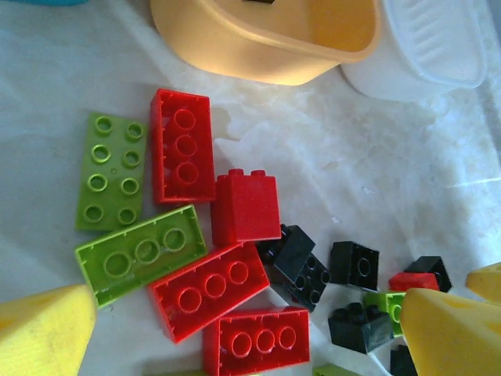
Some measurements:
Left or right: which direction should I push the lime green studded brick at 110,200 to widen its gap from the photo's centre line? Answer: Left
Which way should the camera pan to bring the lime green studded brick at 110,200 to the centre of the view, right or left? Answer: Left
